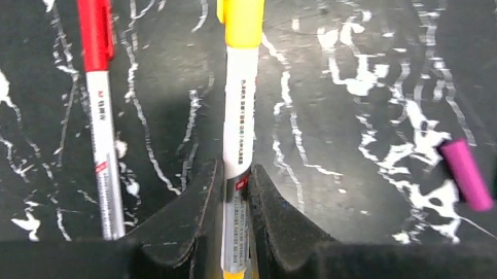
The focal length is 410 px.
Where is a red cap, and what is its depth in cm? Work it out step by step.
Position in the image: (96, 22)
Edges: (80, 29), (111, 25)
Size in the image = sqrt((111 - 80)^2 + (29 - 25)^2) = 31 px
Physical size ≈ 1.5 cm
Depth = focal length * physical size / size in the image = 410 * 1.5 / 31 = 19.8 cm
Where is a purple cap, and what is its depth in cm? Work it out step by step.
Position in the image: (457, 152)
Edges: (451, 142), (485, 210)
Size in the image = sqrt((485 - 451)^2 + (210 - 142)^2) = 76 px
Physical size ≈ 4.2 cm
Depth = focal length * physical size / size in the image = 410 * 4.2 / 76 = 22.7 cm
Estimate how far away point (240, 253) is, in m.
0.153
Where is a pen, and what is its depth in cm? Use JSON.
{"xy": [94, 1], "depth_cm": 19.4}
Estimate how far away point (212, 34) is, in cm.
21.1
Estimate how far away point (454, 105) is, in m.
0.226
